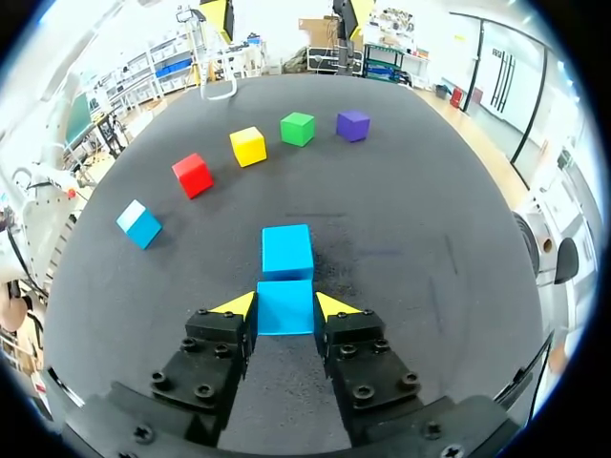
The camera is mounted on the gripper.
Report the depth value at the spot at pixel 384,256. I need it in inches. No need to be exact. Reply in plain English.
The depth of the spot at pixel 384,256 is 6 in.
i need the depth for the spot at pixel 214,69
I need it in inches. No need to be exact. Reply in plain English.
The spot at pixel 214,69 sits 108 in from the camera.
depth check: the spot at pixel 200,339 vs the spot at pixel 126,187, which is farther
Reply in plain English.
Between the spot at pixel 126,187 and the spot at pixel 200,339, the one that lies farther from the camera is the spot at pixel 126,187.
